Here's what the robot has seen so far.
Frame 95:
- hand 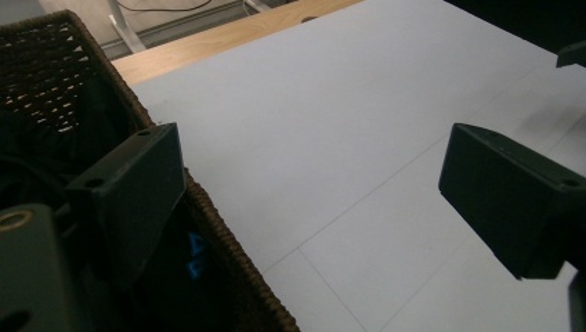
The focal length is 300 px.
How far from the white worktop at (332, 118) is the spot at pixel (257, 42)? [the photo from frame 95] 7.3 inches
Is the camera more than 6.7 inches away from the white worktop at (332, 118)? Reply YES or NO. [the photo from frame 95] YES
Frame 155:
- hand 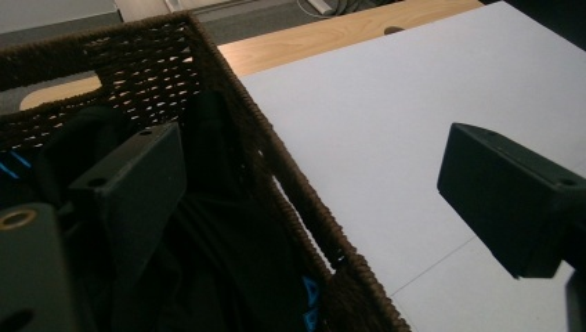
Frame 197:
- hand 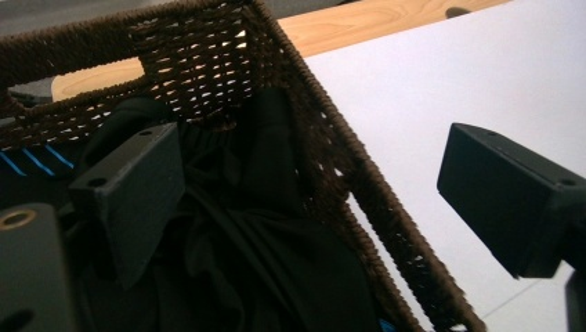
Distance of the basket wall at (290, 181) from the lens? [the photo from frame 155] 6.8 inches
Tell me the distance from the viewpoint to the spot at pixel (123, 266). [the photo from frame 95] 2.6 inches
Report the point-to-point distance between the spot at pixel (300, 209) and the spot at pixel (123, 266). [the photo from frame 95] 9.1 inches
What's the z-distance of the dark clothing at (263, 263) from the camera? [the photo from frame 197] 6.7 inches
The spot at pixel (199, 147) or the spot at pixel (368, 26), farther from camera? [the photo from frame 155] the spot at pixel (368, 26)
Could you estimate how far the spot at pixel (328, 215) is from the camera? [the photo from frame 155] 6.0 inches
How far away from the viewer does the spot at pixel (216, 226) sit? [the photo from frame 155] 8.0 inches
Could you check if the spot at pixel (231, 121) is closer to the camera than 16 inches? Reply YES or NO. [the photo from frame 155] YES
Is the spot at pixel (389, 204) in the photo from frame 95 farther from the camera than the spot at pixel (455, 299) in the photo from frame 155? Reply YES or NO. YES
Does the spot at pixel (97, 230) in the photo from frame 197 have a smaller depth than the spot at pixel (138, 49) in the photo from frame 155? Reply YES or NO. YES
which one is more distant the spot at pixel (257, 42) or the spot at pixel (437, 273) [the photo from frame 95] the spot at pixel (257, 42)
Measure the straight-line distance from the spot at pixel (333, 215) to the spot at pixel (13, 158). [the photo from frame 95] 10.2 inches
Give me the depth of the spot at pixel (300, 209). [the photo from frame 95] 11.5 inches
